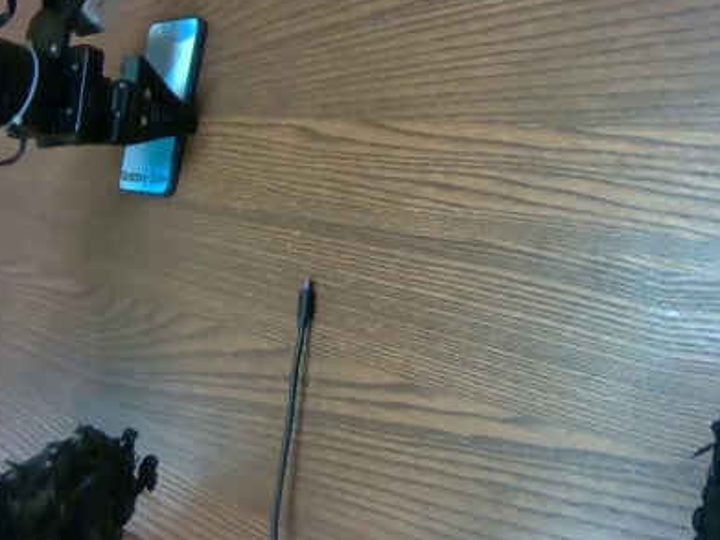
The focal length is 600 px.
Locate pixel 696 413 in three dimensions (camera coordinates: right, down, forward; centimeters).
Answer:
(16.2, 6.9, 27.3)

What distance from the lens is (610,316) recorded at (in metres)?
0.30

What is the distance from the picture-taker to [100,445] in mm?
91

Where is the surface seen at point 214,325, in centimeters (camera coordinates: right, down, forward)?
(-11.1, 4.2, 48.0)

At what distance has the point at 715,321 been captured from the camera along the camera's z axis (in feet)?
0.89

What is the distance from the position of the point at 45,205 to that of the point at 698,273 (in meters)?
0.62

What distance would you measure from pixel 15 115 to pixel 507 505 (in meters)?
0.41

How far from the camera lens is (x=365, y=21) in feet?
1.38

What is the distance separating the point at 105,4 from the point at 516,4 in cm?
31.5

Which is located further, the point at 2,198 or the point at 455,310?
the point at 2,198

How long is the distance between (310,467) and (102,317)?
10.61 inches

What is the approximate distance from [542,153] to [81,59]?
1.082ft

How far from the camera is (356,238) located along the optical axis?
15.97 inches

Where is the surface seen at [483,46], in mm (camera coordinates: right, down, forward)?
(77, -139, 362)

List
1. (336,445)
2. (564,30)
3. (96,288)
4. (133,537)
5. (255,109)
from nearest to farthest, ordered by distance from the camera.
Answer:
(564,30)
(336,445)
(255,109)
(133,537)
(96,288)

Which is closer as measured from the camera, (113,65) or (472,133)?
(472,133)

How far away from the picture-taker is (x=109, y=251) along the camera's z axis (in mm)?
573

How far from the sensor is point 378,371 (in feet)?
1.26

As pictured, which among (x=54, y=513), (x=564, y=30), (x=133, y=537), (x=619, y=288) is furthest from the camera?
(x=133, y=537)

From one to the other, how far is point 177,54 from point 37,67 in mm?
126

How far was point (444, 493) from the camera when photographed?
349 mm

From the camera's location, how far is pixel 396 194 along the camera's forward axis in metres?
0.39

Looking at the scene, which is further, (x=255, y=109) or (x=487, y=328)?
(x=255, y=109)
